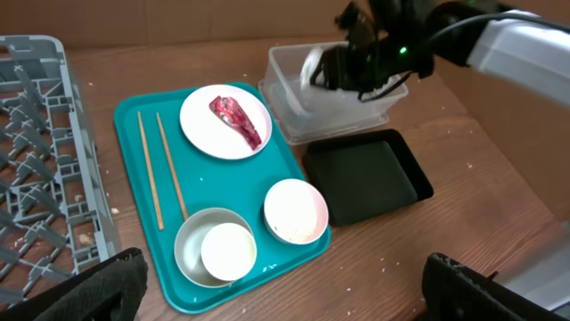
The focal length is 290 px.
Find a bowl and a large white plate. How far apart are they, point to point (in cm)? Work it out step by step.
Bowl: at (296, 209), depth: about 54.3 cm
Large white plate: at (212, 136), depth: about 57.8 cm
Difference in the image plane: about 21.7 cm
Depth difference = 57.8 - 54.3 = 3.5 cm
Distance = sqrt(difference in the image plane^2 + depth difference^2) = sqrt(21.7^2 + 3.5^2) = 22.0 cm
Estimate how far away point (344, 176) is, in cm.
63.8
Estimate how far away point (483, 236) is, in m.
0.684
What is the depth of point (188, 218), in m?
0.447
